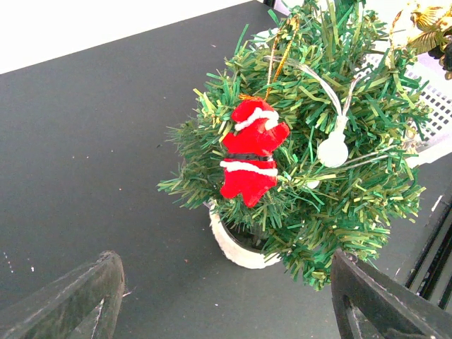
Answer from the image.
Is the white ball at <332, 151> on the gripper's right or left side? Right!
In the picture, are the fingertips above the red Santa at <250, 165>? No.
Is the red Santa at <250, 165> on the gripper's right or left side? Right!
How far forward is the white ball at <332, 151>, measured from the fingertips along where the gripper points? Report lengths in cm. I'd say 6.0 cm.
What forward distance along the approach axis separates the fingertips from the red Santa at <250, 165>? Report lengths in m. Approximately 0.061 m.
